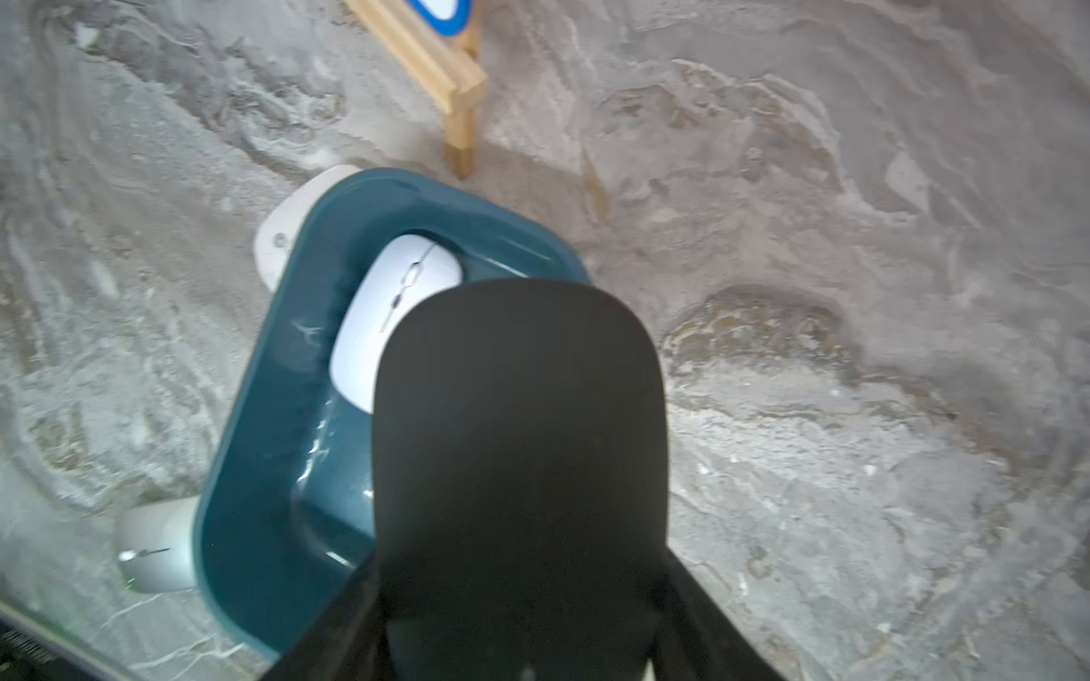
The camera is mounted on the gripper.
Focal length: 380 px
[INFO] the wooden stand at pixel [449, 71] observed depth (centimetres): 16.9
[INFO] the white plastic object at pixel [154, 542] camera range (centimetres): 25.6
